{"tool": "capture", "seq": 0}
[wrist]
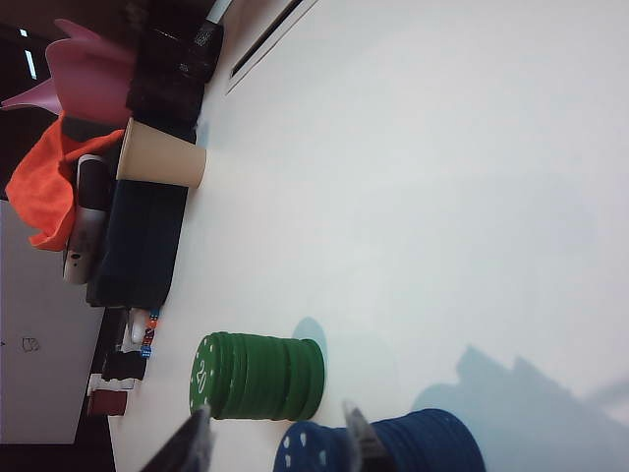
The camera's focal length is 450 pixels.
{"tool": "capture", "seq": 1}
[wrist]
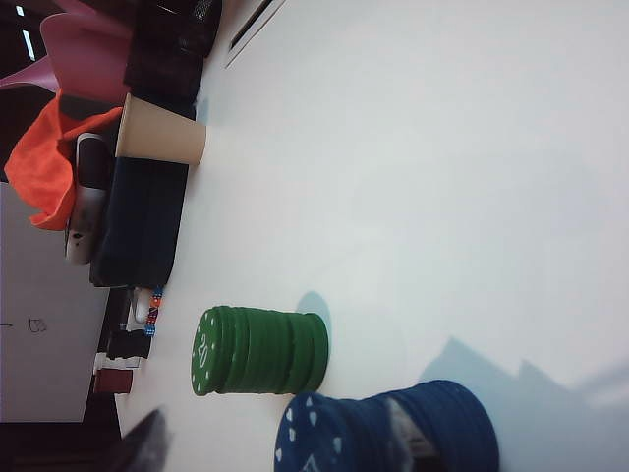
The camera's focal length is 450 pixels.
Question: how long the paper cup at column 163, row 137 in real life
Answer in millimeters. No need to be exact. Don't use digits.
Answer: ninety-three millimetres

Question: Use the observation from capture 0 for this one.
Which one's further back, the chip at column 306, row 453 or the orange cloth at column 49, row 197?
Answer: the orange cloth

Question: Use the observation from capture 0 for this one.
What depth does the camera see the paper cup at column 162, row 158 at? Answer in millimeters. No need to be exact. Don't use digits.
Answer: five hundred twenty-five millimetres

